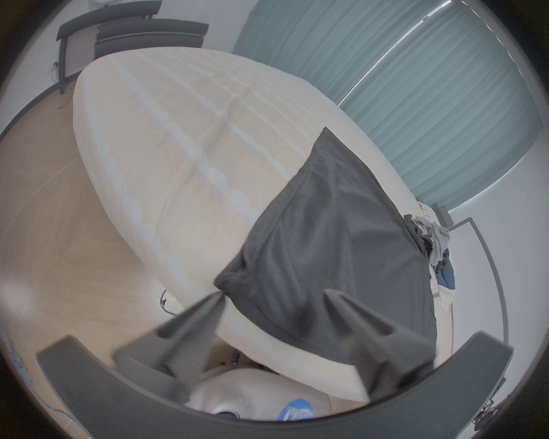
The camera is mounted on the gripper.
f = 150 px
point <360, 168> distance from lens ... 12 inches
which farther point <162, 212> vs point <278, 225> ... Point <278, 225>
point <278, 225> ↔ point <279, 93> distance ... 16 inches
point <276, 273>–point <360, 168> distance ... 13 inches
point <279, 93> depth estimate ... 13 inches
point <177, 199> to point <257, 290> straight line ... 4 inches
